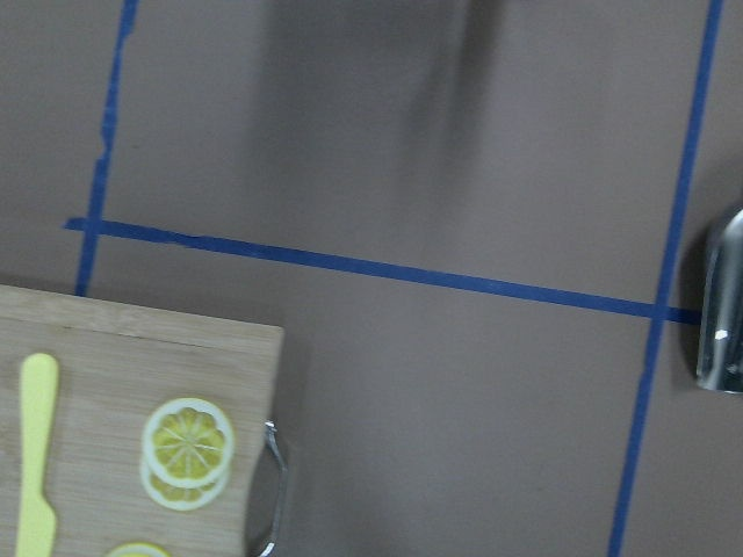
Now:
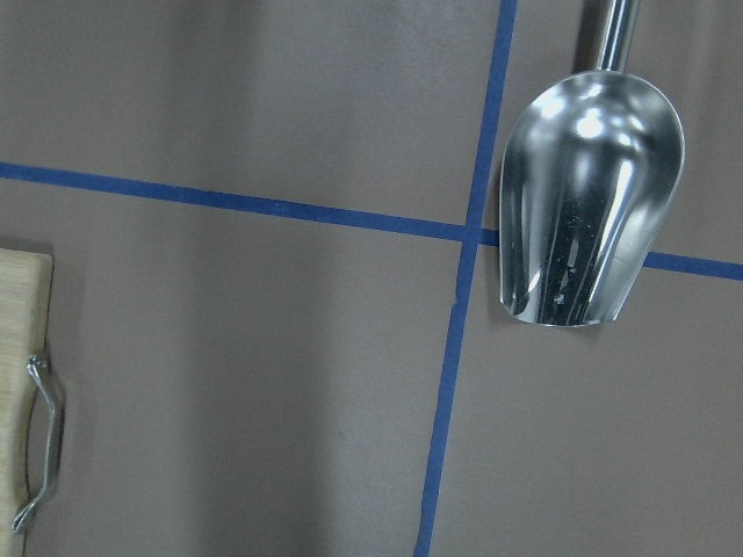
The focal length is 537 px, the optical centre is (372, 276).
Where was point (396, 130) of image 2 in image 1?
[597, 220]
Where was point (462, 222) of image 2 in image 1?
[651, 301]
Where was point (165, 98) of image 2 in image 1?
[393, 186]
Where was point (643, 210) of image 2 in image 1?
out of view
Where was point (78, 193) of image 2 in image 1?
[309, 270]
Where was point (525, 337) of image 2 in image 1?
[704, 401]
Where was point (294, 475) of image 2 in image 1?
[497, 526]
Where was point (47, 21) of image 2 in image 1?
[285, 114]
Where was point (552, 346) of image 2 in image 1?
[723, 409]
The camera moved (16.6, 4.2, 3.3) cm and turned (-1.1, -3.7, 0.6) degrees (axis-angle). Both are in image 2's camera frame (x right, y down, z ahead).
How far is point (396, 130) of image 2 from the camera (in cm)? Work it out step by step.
Match in image 1: (597, 220)
Lens distortion: small
Without the rotation = (597, 220) rotated by (1.1, 3.7, -0.6) degrees = (639, 205)
Shift in x = 639 - 396 = 243 px
Pixels from centre = 639 - 372 = 267 px
Depth = (focal length * move right - pixels from centre * move ahead) / shift = (537 * 16.6 - 267 * 3.3) / 243 = (8914.2 - 881.1) / 243 = 8033.1 / 243 = 33.1 cm
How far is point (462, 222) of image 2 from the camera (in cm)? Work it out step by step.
Match in image 1: (651, 301)
Lens distortion: small
Without the rotation = (651, 301) rotated by (1.1, 3.7, -0.6) degrees = (697, 288)
Shift in x = 697 - 462 = 235 px
Pixels from centre = 697 - 372 = 325 px
Depth = (focal length * move right - pixels from centre * move ahead) / shift = (537 * 16.6 - 325 * 3.3) / 235 = (8914.2 - 1072.5) / 235 = 7841.7 / 235 = 33.4 cm
